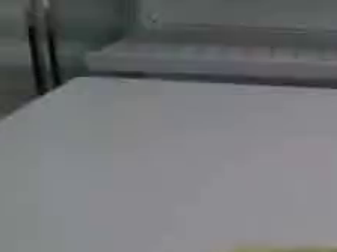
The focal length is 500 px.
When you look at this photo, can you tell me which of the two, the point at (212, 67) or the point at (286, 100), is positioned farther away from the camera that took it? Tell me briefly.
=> The point at (212, 67) is more distant.
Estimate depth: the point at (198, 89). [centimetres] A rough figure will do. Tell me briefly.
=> It's about 69 centimeters away.
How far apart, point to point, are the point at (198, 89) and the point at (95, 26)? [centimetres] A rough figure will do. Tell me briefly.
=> Approximately 69 centimeters.
